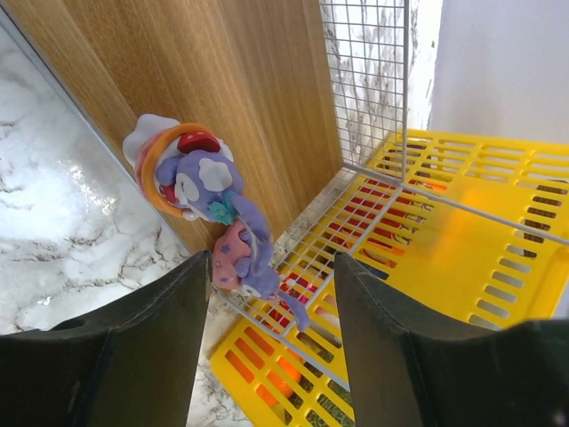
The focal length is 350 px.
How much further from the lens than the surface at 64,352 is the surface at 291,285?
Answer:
310 mm
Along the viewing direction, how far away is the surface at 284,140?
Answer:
296 mm
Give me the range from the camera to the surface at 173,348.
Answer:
103 mm
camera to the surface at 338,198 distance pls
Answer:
421 mm
